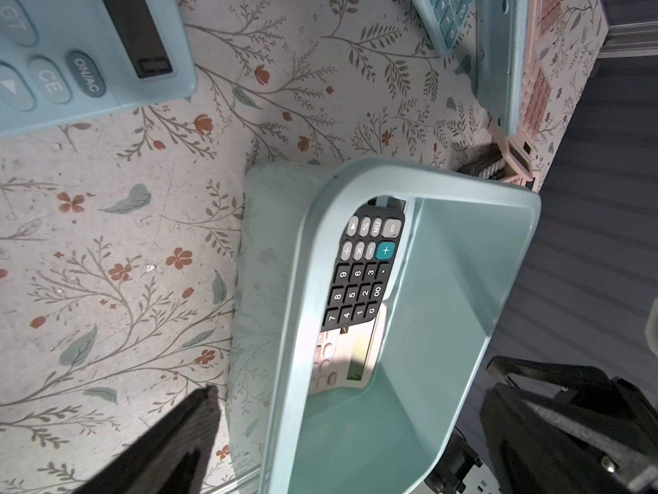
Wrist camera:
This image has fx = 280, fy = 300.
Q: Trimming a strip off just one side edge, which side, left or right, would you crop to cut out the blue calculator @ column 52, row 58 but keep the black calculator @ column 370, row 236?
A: left
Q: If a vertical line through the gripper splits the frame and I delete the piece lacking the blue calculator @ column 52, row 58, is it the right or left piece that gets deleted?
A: right
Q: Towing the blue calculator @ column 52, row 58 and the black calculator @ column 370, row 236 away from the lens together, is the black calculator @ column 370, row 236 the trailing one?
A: no
